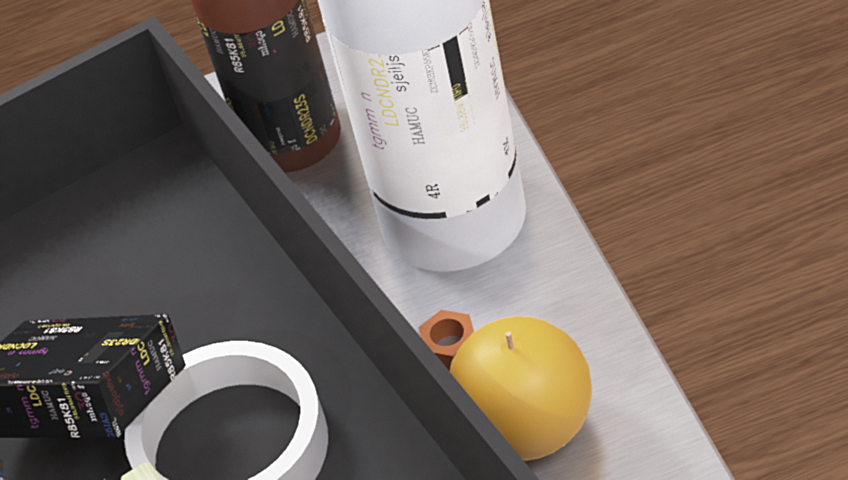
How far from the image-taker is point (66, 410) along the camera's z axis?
82.6cm

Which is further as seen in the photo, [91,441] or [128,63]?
[128,63]

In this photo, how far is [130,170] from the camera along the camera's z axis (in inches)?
39.42

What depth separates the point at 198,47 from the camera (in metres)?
2.414

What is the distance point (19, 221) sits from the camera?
0.989 metres

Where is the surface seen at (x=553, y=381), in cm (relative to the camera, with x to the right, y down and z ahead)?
(5.7, 6.2, 79.9)

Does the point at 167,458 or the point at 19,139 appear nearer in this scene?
the point at 167,458

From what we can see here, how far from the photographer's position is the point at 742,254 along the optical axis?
2035 millimetres

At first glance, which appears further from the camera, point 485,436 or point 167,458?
point 167,458

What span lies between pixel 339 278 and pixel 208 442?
0.102 metres

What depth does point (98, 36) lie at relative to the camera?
2.462 m

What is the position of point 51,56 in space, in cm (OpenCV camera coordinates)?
(-49.9, -24.6, 245.1)

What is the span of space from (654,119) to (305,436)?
1.418 metres

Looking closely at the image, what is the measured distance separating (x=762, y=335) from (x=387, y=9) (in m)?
1.245

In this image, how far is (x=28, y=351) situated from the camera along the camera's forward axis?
0.862m

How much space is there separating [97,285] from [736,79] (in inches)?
54.95

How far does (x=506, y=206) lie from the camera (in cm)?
90.7

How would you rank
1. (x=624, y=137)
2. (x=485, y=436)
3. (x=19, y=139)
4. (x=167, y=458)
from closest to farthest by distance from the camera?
(x=485, y=436), (x=167, y=458), (x=19, y=139), (x=624, y=137)

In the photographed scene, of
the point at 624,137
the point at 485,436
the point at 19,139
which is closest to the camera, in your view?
the point at 485,436

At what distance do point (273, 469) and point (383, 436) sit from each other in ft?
0.195

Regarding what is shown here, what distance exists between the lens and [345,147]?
0.990m

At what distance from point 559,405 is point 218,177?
274 mm

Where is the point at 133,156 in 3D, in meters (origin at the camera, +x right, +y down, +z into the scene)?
(-0.160, -0.046, 1.008)
